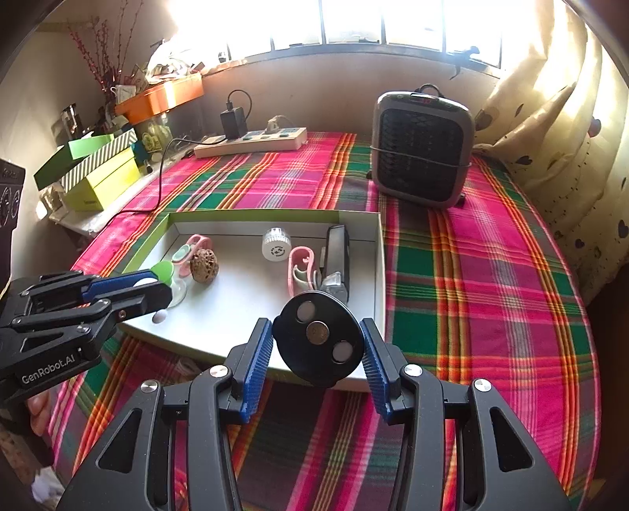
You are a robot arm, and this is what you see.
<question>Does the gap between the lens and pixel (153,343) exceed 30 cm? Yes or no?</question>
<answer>no</answer>
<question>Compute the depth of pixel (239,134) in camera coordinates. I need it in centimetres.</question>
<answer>roughly 44.6 cm</answer>
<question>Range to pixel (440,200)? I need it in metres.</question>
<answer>roughly 0.245 m</answer>
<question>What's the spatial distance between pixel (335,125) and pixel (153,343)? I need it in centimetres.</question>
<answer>roughly 58.3 cm</answer>
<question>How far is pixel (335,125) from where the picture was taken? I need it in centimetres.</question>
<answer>roughly 53.0 cm</answer>
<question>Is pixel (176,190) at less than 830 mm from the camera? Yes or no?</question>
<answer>yes</answer>
